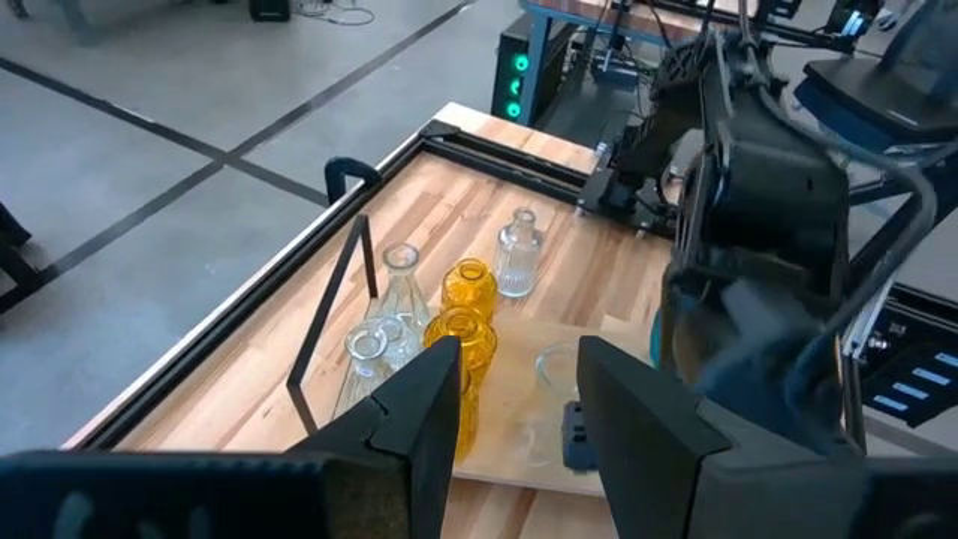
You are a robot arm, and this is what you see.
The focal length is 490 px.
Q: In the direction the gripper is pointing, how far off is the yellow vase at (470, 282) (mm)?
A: 383 millimetres
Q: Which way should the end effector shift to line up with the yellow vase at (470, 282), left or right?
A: left
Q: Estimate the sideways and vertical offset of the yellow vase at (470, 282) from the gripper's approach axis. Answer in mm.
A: left 24 millimetres, down 129 millimetres
